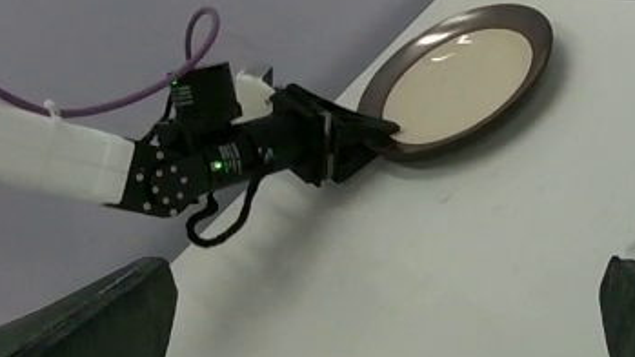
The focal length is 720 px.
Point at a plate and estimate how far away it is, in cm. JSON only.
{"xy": [448, 84], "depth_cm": 75.9}
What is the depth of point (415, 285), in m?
0.589
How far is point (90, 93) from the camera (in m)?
0.771
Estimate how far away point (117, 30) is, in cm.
76.9
